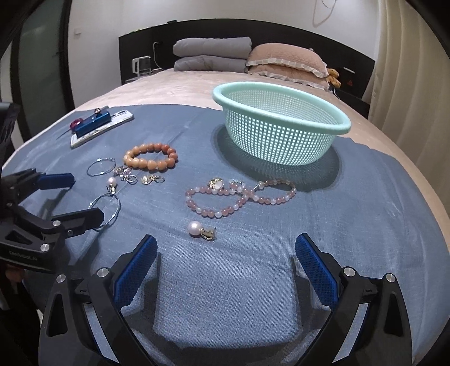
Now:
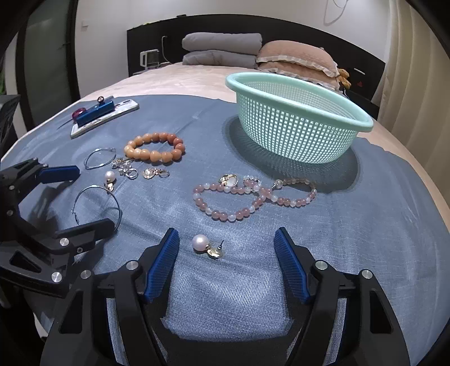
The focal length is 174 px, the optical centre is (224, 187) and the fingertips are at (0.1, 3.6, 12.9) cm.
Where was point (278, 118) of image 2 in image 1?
[262, 128]
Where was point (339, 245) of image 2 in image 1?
[316, 237]
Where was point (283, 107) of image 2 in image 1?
[266, 119]
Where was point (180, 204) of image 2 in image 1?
[174, 205]
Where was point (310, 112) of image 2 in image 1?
[291, 122]
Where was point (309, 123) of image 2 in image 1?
[290, 131]
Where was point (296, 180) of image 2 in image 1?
[277, 181]
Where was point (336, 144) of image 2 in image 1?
[316, 147]
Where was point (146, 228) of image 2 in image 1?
[145, 225]
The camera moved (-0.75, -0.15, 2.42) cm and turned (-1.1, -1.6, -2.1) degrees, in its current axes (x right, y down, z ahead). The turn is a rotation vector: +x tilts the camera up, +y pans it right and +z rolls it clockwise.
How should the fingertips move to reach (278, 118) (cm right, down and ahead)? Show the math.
Match in image 1: (262, 128)
Lens distortion: too large to triangulate
Depth by eye: about 14.4 cm
Right of the camera: about 4.9 cm
Down from the camera: about -6.3 cm
From the fingertips = (right, down, depth) - fingertips = (4.9, -6.3, 14.4) - (0.1, 3.6, 12.9) = (4.8, -9.9, 1.5) cm
Between the fingers? no
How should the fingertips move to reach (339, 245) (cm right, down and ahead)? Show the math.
Match in image 1: (316, 237)
Lens distortion: too large to triangulate
Depth by eye: about 11.4 cm
Right of the camera: about 9.5 cm
Down from the camera: about 4.8 cm
From the fingertips = (right, down, depth) - fingertips = (9.5, 4.8, 11.4) - (0.1, 3.6, 12.9) = (9.4, 1.2, -1.5) cm
Between the fingers? no
